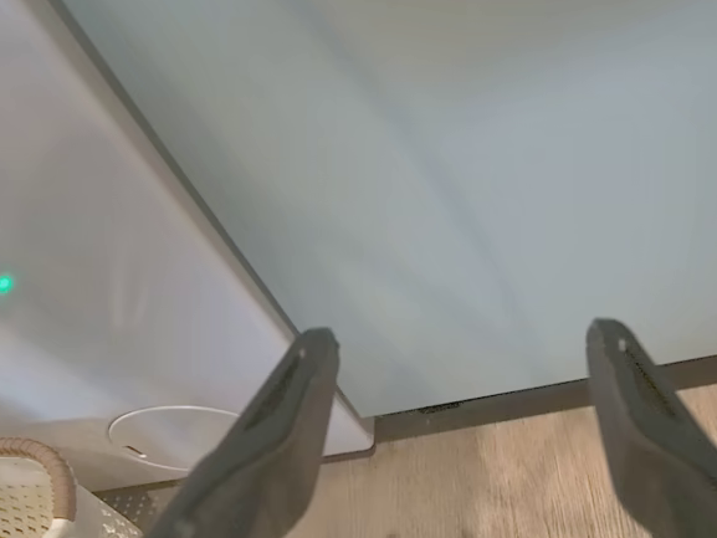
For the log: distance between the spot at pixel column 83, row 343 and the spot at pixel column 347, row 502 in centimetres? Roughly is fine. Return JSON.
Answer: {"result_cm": 23}
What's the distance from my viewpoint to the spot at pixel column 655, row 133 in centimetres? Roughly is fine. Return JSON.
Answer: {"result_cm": 23}
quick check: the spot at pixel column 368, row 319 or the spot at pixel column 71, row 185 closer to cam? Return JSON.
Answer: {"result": "spot at pixel column 71, row 185"}
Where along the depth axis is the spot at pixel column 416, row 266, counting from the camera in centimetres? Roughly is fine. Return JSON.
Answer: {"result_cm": 30}
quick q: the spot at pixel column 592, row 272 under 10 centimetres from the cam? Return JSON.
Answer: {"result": false}
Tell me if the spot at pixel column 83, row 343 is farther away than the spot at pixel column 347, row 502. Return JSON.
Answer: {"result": false}
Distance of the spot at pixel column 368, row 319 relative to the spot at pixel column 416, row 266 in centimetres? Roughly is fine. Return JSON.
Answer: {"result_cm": 5}
